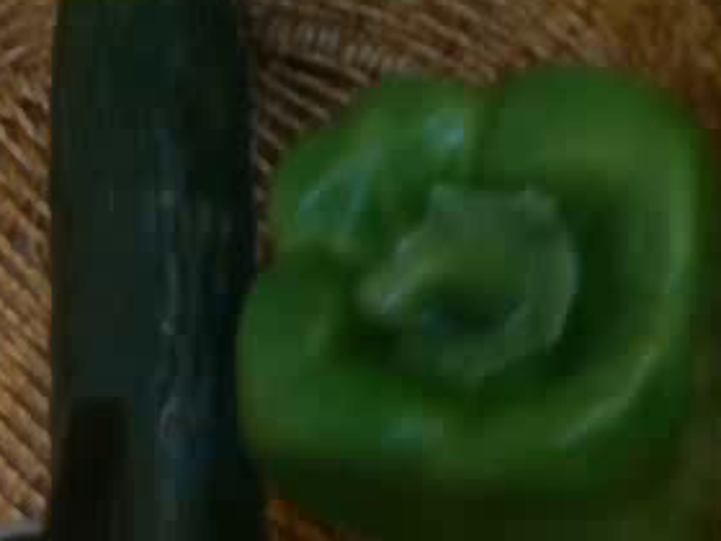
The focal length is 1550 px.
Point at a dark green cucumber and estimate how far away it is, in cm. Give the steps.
Location: (150, 106)
Opposite edges: (53, 262), (251, 255)
Size in pixels = √((251 - 53)² + (262 - 255)²) = 198 px
Physical size ≈ 3.6 cm
Depth = focal length · physical size / size in pixels = 1550 · 3.6 / 198 = 28.2 cm
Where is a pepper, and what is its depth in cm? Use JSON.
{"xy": [498, 343], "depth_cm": 22.4}
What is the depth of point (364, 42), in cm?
30.1
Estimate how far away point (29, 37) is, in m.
0.33
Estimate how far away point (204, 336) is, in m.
0.27
